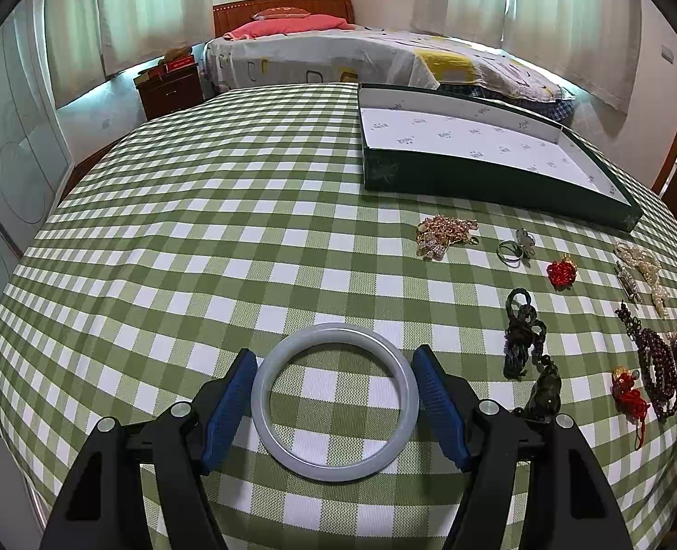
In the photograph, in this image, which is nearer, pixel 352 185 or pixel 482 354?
pixel 482 354

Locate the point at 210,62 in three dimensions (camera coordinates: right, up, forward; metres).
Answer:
(-0.899, 1.523, 1.417)

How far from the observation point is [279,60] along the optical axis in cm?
84.0

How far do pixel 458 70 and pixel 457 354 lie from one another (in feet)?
2.383

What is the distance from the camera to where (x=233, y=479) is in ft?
0.284

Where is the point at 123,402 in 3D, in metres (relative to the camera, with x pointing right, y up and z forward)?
(-0.110, -0.064, 0.101)

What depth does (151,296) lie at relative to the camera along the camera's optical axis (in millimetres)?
143

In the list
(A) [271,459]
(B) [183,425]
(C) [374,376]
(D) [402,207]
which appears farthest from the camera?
(D) [402,207]

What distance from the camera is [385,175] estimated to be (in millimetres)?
187

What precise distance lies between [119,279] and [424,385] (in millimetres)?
195

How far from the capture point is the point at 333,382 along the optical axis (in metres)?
0.116

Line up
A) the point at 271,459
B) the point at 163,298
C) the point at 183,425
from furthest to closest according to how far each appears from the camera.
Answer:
1. the point at 163,298
2. the point at 271,459
3. the point at 183,425

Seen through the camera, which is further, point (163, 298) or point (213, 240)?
point (213, 240)

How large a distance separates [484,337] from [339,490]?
0.327 ft

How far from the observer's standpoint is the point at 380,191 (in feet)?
0.659

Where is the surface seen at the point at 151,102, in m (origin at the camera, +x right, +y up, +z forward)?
(-1.283, 1.202, 1.349)

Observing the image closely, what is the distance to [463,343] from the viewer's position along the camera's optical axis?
126mm

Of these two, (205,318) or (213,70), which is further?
(213,70)

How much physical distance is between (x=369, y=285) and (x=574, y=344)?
0.132 m

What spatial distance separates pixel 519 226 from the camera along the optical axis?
182mm

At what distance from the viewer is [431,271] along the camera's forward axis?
15.4cm

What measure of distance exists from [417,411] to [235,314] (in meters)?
0.099

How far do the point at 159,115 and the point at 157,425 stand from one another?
2194 millimetres
